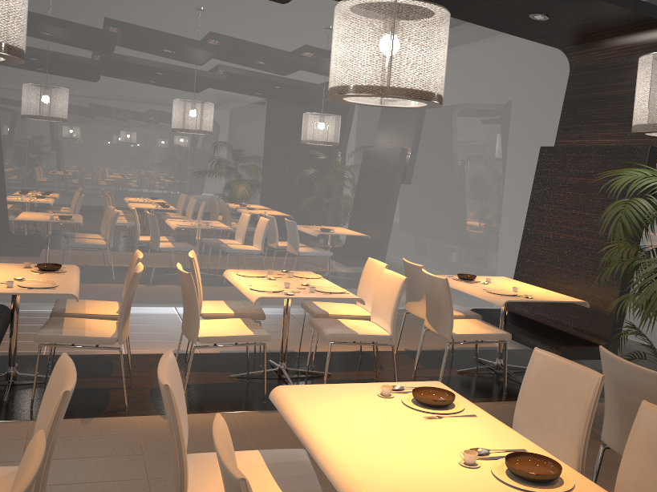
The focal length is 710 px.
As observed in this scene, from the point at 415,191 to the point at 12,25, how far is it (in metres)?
5.61

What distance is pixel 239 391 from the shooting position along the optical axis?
198 inches

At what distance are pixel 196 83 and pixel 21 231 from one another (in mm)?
2234

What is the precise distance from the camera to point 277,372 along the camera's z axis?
5.43 m

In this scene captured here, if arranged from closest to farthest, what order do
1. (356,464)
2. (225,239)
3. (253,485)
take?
(356,464) < (253,485) < (225,239)

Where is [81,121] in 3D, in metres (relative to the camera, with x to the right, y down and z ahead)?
(-2.41, -1.22, 6.87)

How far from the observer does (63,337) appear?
437cm

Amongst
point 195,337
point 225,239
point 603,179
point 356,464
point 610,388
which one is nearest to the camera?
point 356,464

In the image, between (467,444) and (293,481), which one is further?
(293,481)

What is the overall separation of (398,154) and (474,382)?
10.3 ft

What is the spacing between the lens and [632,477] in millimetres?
2492

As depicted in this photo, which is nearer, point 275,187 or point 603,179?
point 603,179

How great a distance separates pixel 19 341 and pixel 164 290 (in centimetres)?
173

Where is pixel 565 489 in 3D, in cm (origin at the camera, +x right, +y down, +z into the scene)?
(68, 70, 209)

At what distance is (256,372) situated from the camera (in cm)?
538

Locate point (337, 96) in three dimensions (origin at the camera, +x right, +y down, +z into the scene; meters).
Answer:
(0.05, -0.79, 3.73)

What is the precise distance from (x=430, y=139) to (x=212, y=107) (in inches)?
99.5

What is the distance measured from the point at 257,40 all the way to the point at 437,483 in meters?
6.04

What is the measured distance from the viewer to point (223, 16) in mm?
7173

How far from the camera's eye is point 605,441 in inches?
133

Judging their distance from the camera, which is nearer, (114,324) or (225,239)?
(114,324)

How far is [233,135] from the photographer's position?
7.37m

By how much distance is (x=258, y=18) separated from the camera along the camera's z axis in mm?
7291
